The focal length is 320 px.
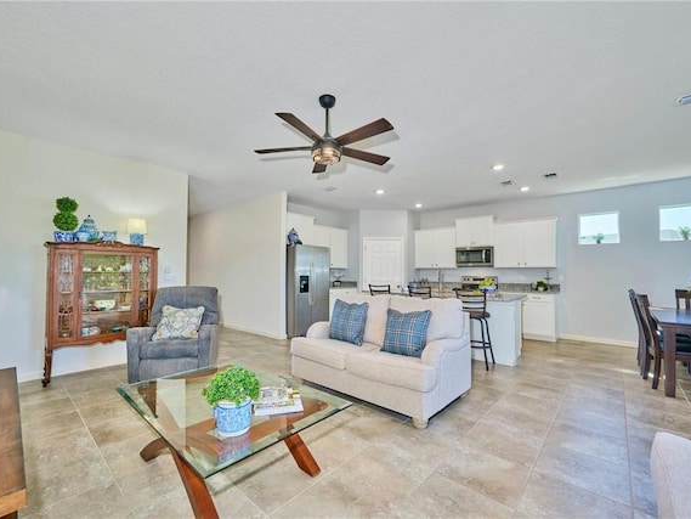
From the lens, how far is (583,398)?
327 centimetres

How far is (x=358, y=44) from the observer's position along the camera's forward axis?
81.5 inches

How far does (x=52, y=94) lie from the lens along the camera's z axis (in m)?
2.58

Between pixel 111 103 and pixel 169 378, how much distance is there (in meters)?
2.45

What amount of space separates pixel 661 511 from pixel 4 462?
250 cm

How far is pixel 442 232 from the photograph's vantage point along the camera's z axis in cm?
728

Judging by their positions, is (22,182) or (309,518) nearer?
(309,518)

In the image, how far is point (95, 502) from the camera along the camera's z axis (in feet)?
5.44

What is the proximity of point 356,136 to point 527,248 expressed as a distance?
514 centimetres

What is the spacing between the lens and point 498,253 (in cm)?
655

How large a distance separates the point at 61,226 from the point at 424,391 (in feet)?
13.8

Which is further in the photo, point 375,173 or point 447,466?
point 375,173

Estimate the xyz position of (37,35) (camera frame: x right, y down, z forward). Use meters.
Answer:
(-1.98, -1.43, 1.95)

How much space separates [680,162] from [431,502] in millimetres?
5434

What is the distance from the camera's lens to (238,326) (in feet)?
21.6

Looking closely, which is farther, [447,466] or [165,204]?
[165,204]

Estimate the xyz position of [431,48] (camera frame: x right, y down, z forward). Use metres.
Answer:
(0.57, -1.40, 2.13)

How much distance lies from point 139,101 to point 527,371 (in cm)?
516

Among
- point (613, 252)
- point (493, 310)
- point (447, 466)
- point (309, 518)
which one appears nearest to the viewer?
point (309, 518)

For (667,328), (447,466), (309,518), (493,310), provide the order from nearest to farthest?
1. (309,518)
2. (447,466)
3. (667,328)
4. (493,310)

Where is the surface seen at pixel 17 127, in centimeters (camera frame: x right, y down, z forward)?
(-345, -139, 318)

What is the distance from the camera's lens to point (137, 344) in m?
3.08

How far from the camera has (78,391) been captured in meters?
3.12
